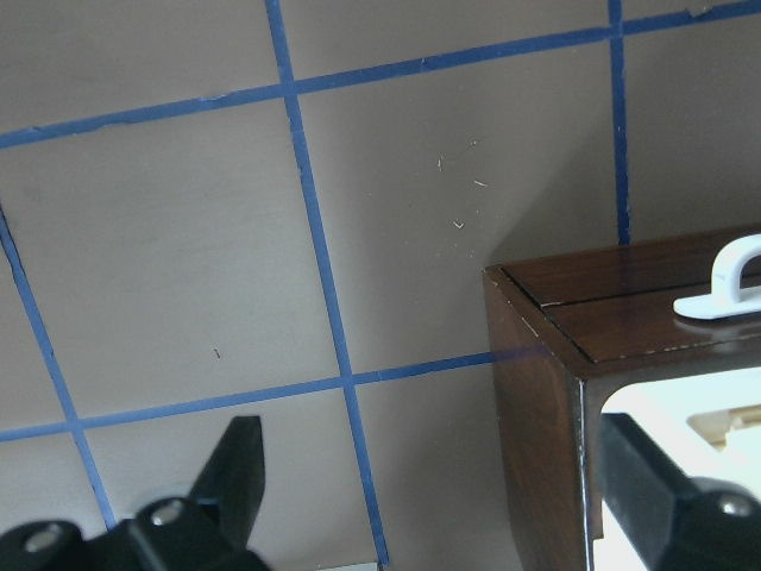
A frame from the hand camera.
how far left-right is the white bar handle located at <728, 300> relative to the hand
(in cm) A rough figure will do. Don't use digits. fifteen centimetres to the right
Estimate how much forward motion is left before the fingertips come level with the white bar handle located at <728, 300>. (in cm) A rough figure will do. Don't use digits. twelve centimetres
